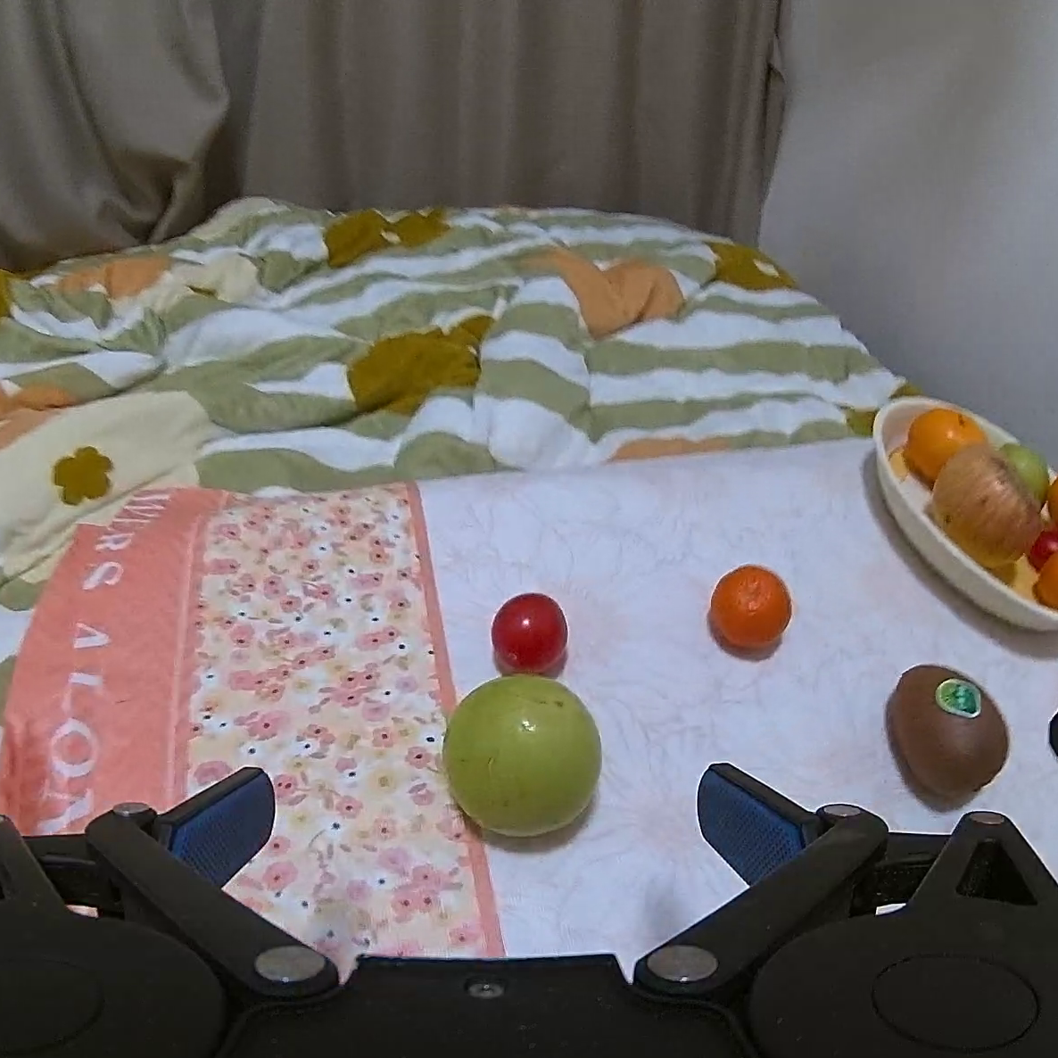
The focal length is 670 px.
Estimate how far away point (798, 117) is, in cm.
92.4
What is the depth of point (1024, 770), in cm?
24.4
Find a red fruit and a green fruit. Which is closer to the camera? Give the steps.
Red fruit: pixel (530, 625), depth ≈ 25.6 cm
Green fruit: pixel (520, 742), depth ≈ 20.1 cm
Comparison: 20.1 < 25.6
Closer: green fruit
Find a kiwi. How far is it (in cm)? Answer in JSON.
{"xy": [946, 726], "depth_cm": 22.0}
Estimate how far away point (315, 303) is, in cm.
82.8
